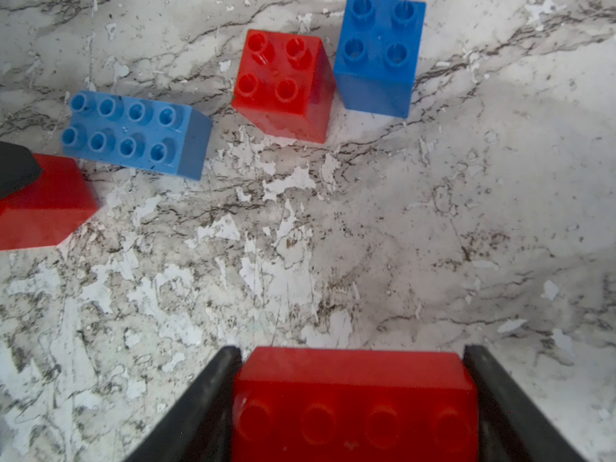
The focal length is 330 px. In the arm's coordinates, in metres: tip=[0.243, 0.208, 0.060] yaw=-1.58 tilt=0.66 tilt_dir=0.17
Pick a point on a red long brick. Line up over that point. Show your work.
Red long brick: pixel (355, 403)
Going straight down, the gripper lands at: (346, 369)
Gap right in the picture: about 0.006 m
Gap up in the picture: about 0.004 m
Picture right, in the arm's axes = (cos(yaw), sin(yaw)) = (cos(-1.58), sin(-1.58)) = (-0.009, -1.000)
Picture up, in the arm's axes = (-sin(yaw), cos(yaw)) = (1.000, -0.009)
Move = gap right * picture right + gap up * picture up = 0.006 * (-0.009, -1.000) + 0.004 * (1.000, -0.009) = (0.004, -0.006) m
New position = tip + move = (0.243, 0.208) + (0.004, -0.006) = (0.247, 0.202) m
Distance to move = sqrt(0.004^2 + (-0.006)^2) = 0.007 m
Already lined up (within 0.02 m)? 0.007 < 0.02, so yes
